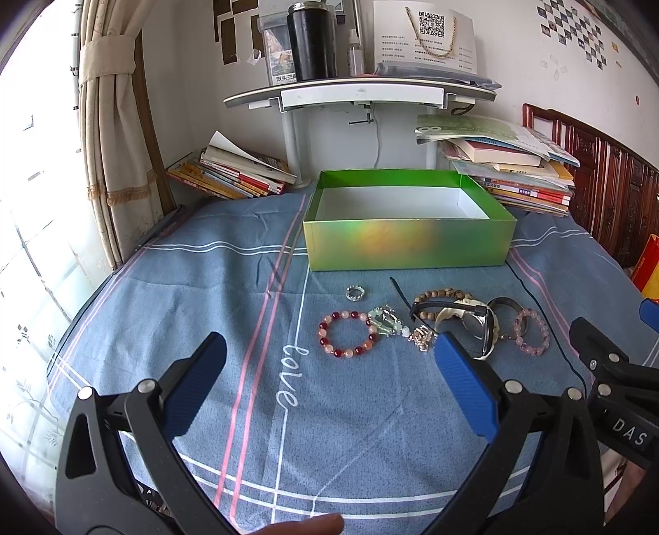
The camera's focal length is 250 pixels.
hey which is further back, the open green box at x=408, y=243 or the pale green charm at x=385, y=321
the open green box

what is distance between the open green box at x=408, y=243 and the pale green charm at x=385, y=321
about 10.1 centimeters

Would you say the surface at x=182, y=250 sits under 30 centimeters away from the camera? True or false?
false

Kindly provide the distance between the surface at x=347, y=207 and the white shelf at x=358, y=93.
about 20.8 centimeters

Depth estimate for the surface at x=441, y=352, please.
about 10.0 centimeters

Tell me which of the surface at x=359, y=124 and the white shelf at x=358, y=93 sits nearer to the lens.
the white shelf at x=358, y=93

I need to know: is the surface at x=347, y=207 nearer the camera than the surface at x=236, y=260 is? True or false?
false

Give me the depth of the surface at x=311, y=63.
about 31.8 centimeters

